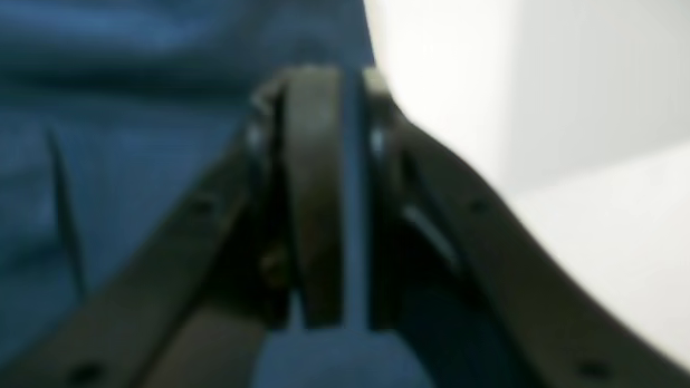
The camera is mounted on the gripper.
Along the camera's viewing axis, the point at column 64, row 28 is 190 mm out.
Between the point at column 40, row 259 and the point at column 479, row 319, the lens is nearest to the point at column 479, row 319.
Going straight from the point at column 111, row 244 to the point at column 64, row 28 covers 71 mm.
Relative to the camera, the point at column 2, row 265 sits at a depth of 171 mm.
